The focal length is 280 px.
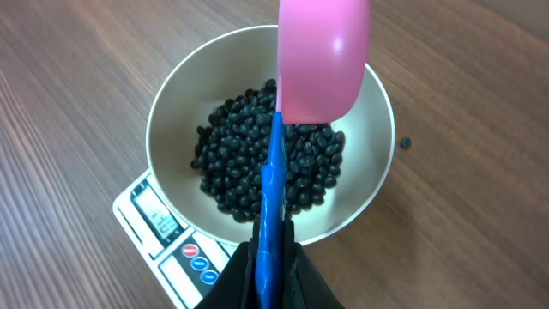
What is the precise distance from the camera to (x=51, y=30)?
380 mm

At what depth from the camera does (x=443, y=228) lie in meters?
0.252

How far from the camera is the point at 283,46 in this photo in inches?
4.64

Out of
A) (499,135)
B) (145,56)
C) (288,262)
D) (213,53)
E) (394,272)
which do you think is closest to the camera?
(288,262)

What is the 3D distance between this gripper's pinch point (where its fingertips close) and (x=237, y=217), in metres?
0.128

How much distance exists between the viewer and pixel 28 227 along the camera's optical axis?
28.1cm

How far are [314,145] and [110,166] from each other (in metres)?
0.221

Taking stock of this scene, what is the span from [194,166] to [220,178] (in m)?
0.025

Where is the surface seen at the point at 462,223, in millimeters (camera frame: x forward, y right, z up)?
(253, 175, -64)

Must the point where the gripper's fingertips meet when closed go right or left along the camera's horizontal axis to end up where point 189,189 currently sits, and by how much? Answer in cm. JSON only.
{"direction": "left", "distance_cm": 6.3}

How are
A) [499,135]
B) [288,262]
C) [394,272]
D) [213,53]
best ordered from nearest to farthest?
[288,262] → [213,53] → [394,272] → [499,135]

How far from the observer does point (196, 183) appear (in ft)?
0.748

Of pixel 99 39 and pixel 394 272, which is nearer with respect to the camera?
pixel 394 272

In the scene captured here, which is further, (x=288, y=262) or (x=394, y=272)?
(x=394, y=272)

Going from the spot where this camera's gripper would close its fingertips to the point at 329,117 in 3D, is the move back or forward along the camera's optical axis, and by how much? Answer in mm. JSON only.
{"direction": "forward", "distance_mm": 38}

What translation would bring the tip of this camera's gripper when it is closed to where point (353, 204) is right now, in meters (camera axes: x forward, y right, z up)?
(0.086, 0.054, 0.002)

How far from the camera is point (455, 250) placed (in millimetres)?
245

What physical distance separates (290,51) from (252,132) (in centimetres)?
11.6

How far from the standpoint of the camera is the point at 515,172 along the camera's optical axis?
266 millimetres

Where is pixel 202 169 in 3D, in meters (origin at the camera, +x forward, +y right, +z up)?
(0.236, -0.058, -0.013)

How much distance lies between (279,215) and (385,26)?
338 mm

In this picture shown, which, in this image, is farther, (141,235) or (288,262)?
(141,235)

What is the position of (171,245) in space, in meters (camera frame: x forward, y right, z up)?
(0.248, -0.089, -0.081)

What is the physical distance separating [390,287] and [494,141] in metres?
0.182

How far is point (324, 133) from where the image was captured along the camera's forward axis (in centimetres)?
23.9

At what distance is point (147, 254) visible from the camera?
0.248 m

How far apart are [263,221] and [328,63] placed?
0.238 ft
